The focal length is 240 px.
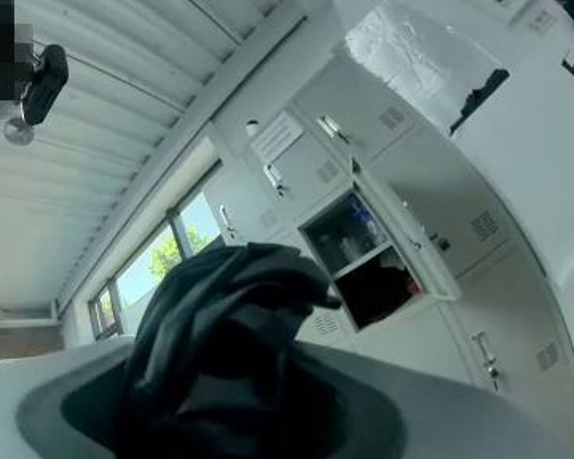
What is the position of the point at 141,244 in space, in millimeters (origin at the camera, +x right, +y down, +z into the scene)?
(-1756, 206, 2574)

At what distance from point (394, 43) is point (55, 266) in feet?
13.837

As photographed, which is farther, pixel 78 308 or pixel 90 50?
pixel 78 308

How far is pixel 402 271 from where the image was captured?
976mm

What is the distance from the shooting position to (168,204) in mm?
2260

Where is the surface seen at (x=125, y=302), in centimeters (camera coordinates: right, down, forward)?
(-211.1, 103.2, 268.9)

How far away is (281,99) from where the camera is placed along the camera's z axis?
5.123ft

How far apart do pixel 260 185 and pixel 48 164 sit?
196.3 cm

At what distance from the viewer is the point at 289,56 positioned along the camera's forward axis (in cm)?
156.6

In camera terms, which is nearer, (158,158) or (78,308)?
(158,158)

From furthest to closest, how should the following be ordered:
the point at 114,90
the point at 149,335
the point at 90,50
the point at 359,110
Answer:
the point at 114,90 > the point at 90,50 > the point at 359,110 > the point at 149,335

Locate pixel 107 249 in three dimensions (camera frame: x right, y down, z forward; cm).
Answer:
(-215.7, 27.6, 240.1)

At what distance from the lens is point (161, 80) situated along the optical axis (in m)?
1.485

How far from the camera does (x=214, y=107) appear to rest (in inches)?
69.55

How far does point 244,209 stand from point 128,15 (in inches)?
58.54

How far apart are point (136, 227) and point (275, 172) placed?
79.67 inches

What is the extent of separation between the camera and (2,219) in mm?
1358

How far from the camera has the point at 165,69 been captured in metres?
1.431

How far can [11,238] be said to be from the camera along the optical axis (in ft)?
5.192

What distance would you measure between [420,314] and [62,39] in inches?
89.40

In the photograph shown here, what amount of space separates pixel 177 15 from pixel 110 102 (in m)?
0.831

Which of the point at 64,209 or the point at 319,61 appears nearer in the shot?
the point at 319,61

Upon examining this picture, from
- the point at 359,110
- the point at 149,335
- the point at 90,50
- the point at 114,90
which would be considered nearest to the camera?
the point at 149,335
